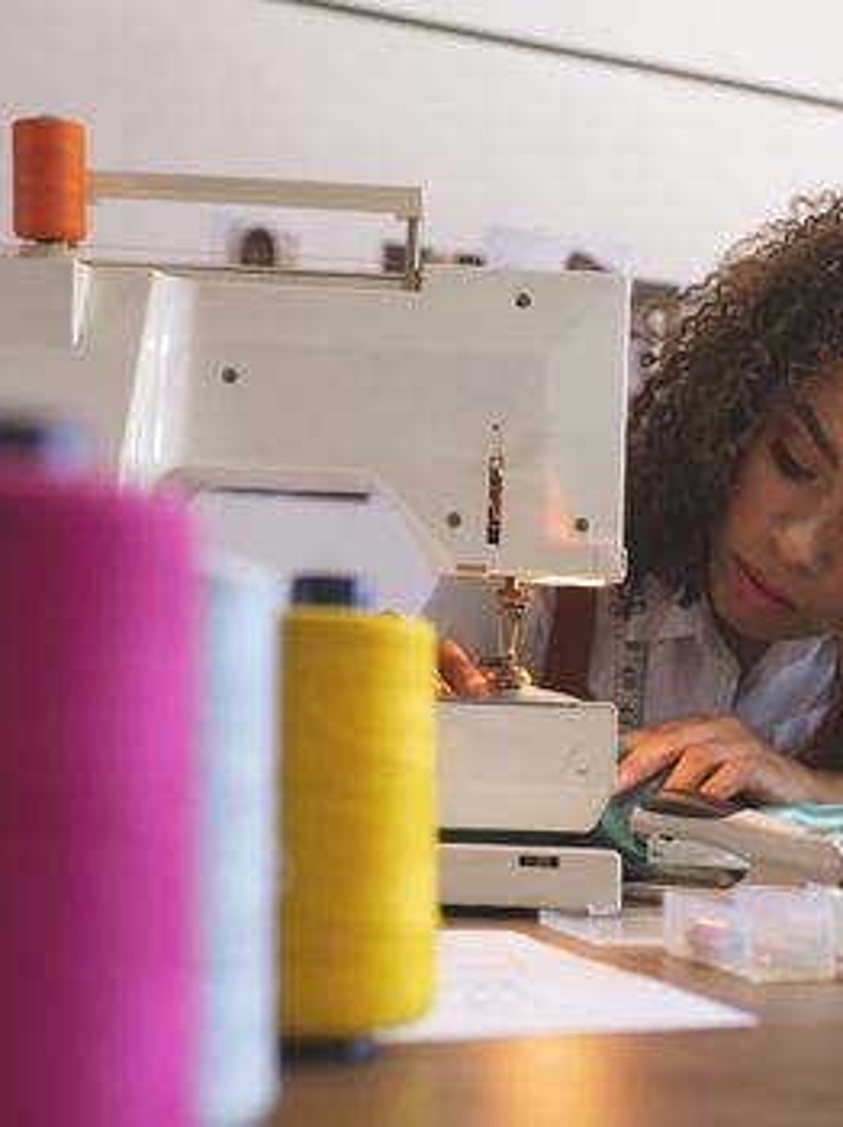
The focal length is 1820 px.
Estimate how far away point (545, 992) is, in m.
0.632
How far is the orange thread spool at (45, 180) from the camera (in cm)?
90.5
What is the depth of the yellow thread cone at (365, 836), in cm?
49.6
